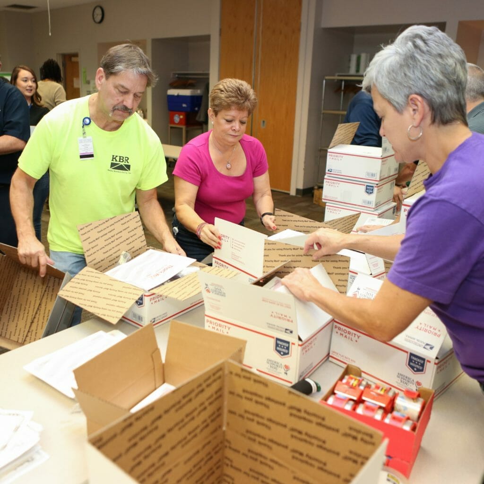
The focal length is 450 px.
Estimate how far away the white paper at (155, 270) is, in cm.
152.6
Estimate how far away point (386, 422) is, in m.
0.88
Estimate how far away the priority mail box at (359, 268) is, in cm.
158.0
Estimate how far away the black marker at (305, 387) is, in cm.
108.7
